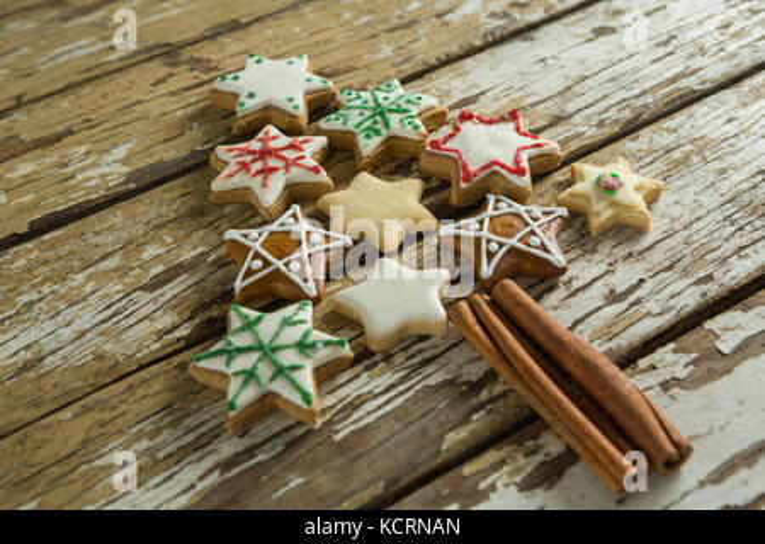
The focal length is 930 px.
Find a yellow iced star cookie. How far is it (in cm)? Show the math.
Location: (379, 209)
Endpoints: (318, 203), (434, 216)
Span in the image = √((434 - 318)² + (216 - 203)²) = 117 px
Real span ≈ 4.2 cm
Depth = focal length × real span / span in the image = 930 × 4.2 / 117 = 33.4 cm
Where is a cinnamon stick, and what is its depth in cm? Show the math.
Location: (597, 379)
Endpoints: (497, 284), (684, 461)
Span in the image = √((684 - 497)² + (461 - 284)²) = 257 px
Real span ≈ 7.9 cm
Depth = focal length × real span / span in the image = 930 × 7.9 / 257 = 28.6 cm
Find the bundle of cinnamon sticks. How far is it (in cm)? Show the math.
Location: (570, 385)
Endpoints: (470, 298), (670, 471)
Span in the image = √((670 - 470)² + (471 - 298)²) = 264 px
Real span ≈ 8.2 cm
Depth = focal length × real span / span in the image = 930 × 8.2 / 264 = 28.9 cm
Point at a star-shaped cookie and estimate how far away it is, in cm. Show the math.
Location: (271, 364)
Endpoints: (196, 378), (347, 347)
Span in the image = √((347 - 196)² + (378 - 347)²) = 154 px
Real span ≈ 4.9 cm
Depth = focal length × real span / span in the image = 930 × 4.9 / 154 = 29.6 cm
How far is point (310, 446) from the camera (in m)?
0.291
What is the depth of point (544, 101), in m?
0.385
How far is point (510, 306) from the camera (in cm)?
30.6
